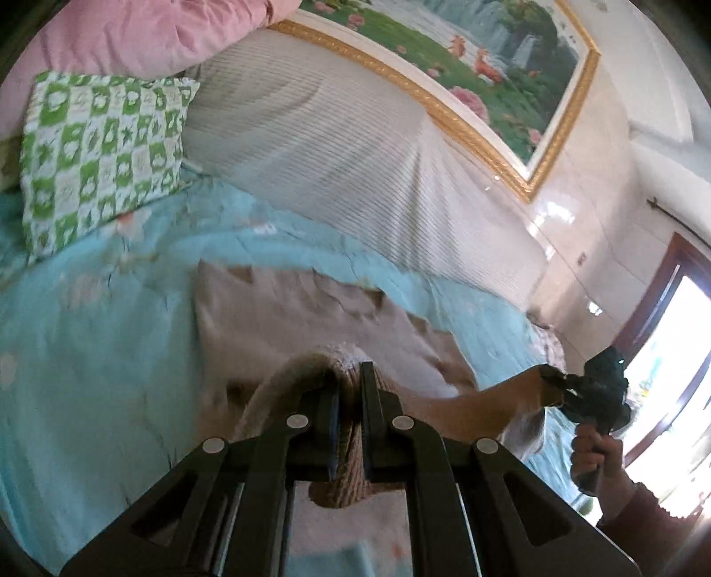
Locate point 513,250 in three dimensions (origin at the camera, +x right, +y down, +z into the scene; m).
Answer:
(0.609, -0.178, 0.883)

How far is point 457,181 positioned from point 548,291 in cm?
120.7

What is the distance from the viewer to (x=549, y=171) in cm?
86.7

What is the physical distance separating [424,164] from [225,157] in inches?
18.09

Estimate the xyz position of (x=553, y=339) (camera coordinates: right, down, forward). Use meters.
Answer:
(1.262, 0.258, 1.343)

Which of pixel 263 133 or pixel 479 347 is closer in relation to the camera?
pixel 263 133

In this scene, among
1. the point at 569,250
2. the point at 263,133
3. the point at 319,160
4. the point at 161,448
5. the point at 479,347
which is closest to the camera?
the point at 161,448

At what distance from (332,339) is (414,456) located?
1.012 feet

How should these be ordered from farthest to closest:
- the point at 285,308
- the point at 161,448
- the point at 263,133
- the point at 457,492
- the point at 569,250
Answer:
the point at 569,250
the point at 263,133
the point at 285,308
the point at 161,448
the point at 457,492

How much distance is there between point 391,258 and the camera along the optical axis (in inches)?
28.46

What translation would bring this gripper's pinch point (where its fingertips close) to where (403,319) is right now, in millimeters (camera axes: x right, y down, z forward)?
(104, 7, 393)

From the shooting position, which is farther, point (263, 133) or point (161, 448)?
point (263, 133)

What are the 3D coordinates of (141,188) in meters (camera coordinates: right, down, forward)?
(-0.318, -0.167, 0.303)

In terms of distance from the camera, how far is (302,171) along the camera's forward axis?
1.763 feet

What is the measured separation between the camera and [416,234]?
0.70 meters

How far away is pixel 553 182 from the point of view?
934 mm

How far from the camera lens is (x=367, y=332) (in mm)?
426

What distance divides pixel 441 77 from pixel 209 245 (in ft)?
2.80

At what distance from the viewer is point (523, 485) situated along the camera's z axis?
4.7 cm

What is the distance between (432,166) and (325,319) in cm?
48.5

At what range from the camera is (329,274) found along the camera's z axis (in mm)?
494

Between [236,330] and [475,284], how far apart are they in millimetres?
807

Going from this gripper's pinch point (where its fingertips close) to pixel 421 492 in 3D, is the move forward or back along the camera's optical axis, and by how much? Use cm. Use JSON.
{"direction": "back", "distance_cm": 8.1}

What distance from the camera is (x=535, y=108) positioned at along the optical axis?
28.31 inches

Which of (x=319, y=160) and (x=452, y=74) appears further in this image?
(x=452, y=74)

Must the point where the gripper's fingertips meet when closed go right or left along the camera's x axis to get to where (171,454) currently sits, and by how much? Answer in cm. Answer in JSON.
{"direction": "left", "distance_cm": 13.9}

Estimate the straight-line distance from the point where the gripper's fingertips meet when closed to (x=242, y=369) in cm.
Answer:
16.7
